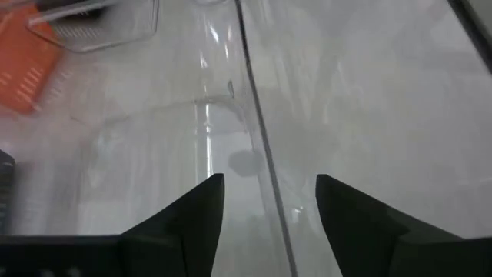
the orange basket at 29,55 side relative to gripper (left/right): Left.
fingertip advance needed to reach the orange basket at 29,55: 0.145 meters.
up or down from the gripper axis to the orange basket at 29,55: Up.
